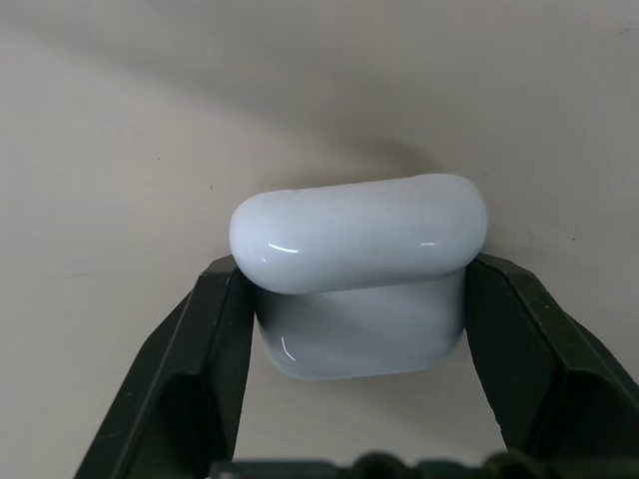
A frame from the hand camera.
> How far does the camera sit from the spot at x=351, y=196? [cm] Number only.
7.9
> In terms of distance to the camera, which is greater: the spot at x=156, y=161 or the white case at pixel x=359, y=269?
spot at x=156, y=161
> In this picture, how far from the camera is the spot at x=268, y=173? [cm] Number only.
9.8
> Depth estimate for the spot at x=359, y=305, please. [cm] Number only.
8.7
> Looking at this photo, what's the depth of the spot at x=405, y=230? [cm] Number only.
7.5
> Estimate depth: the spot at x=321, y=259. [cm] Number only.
7.5
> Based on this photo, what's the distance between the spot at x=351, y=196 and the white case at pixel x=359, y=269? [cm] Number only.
1.5
